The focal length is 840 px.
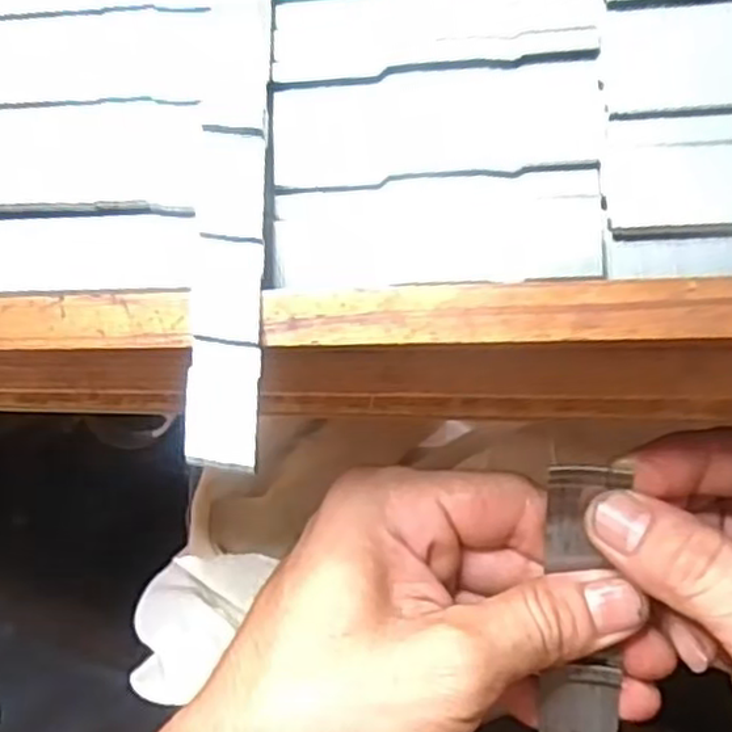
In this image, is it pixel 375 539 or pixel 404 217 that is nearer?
pixel 404 217

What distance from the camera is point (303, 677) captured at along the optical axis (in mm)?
217

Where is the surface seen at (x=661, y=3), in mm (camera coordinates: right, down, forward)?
(65, -81, 192)

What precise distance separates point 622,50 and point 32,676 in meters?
0.634

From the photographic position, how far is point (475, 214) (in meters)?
0.196

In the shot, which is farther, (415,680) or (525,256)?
(415,680)

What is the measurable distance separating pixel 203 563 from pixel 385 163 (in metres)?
0.239

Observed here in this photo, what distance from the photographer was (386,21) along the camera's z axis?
0.657 ft

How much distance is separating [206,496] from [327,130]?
0.258 metres

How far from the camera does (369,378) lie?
0.682 ft

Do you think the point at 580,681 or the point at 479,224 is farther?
the point at 580,681

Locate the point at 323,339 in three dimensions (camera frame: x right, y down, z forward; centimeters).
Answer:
(-0.9, -0.6, 17.6)

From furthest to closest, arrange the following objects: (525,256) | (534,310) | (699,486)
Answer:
1. (699,486)
2. (525,256)
3. (534,310)

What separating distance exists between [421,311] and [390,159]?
0.045 meters

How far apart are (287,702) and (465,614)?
0.053 metres

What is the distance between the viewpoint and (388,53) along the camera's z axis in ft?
0.653

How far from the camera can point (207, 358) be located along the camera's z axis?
0.574ft

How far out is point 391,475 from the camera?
0.811ft

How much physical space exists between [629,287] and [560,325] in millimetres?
15

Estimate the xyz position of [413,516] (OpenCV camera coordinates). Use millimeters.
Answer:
(13, 42, 239)

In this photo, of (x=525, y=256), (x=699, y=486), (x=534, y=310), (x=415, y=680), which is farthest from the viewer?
(x=699, y=486)

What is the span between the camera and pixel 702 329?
16.6 centimetres

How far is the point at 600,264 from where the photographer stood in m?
0.192
